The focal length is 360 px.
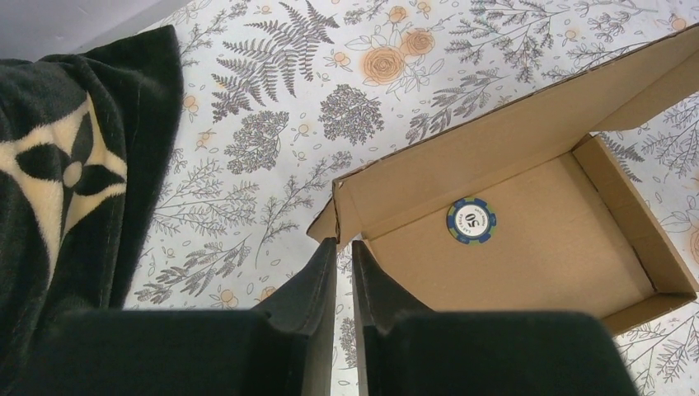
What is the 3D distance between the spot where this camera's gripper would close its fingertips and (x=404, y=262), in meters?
0.153

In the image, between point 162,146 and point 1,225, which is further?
point 162,146

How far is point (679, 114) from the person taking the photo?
0.302m

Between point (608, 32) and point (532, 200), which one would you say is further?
point (608, 32)

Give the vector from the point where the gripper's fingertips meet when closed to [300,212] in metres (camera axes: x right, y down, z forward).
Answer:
(-0.043, -0.009, 0.165)

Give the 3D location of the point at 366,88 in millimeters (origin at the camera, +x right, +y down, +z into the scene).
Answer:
(14, -107, 335)

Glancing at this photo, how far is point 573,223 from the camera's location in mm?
287

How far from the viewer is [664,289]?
0.265 metres

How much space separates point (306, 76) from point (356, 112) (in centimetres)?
6.4

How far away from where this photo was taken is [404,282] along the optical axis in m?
0.289

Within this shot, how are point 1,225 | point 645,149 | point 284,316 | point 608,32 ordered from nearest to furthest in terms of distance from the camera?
point 284,316, point 1,225, point 645,149, point 608,32

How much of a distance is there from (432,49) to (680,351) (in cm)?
31.7

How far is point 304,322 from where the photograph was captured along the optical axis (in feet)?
0.223

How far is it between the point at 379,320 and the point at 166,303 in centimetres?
29.8

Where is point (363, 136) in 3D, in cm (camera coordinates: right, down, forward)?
(1.1, -6.0, 32.5)

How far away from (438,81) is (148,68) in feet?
0.943

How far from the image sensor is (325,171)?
0.321 meters

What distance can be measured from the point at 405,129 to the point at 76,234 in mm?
301

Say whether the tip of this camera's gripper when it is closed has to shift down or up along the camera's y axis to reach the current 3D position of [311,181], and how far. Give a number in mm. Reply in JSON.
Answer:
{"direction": "up", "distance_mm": 37}

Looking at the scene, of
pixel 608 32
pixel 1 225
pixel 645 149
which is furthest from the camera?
pixel 608 32

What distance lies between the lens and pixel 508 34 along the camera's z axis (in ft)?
1.095

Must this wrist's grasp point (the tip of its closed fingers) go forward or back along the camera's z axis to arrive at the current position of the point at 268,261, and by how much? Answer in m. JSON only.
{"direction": "forward", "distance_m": 0.158}

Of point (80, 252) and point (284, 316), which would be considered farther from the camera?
point (80, 252)

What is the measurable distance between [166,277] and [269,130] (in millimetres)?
161

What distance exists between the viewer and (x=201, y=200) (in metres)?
0.325

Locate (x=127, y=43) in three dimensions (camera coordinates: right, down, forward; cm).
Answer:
(-22.9, -16.2, 35.8)

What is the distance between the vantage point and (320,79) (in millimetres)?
342
